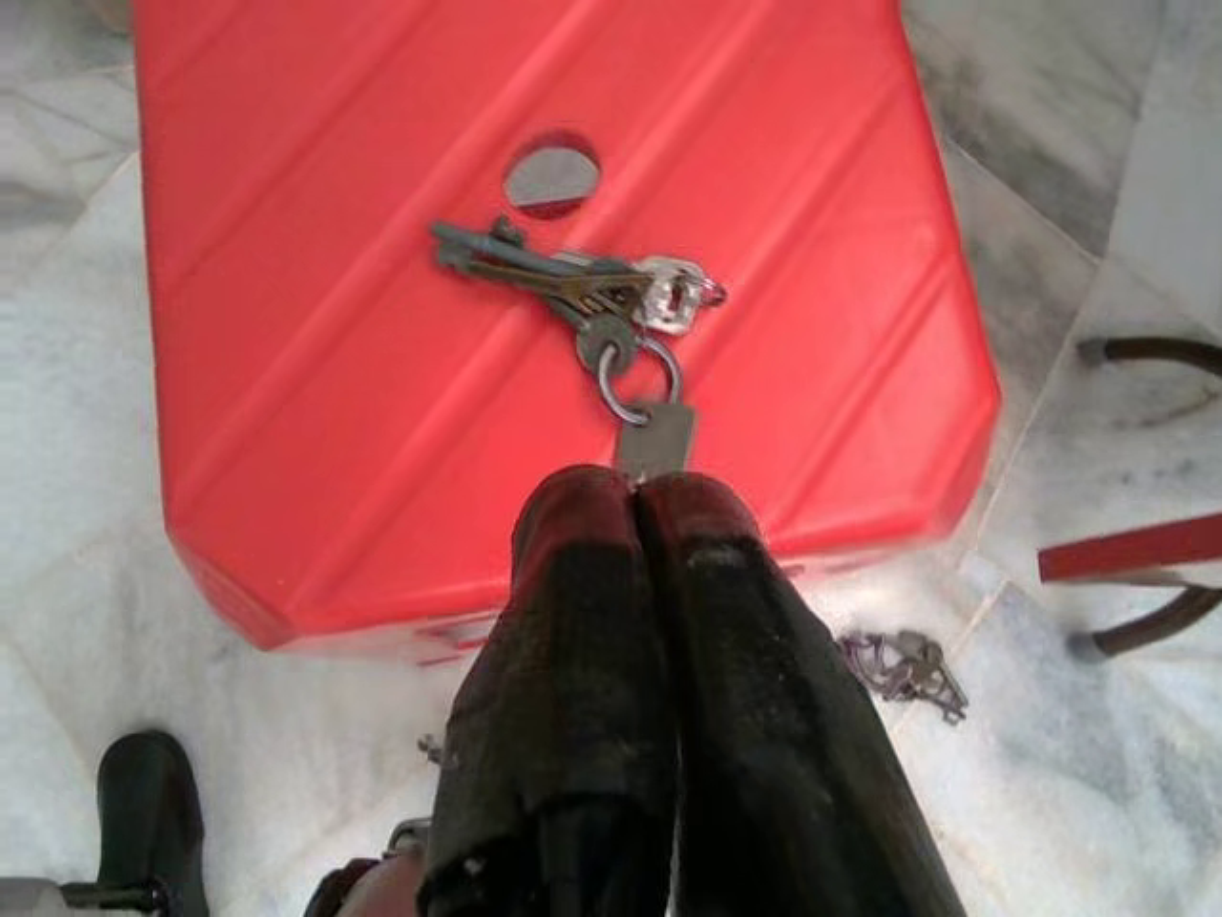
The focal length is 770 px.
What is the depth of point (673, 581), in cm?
6.8
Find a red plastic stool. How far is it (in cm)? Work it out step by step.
Position in the image: (367, 409)
Opposite edges: (155, 329), (980, 329)
Size in the image = 980 - 155 = 825 px
Actual size ≈ 26.2 cm
Depth = focal length · actual size / size in the image = 770 · 26.2 / 825 = 24.5 cm
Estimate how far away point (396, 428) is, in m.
0.23
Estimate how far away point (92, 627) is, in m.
0.64
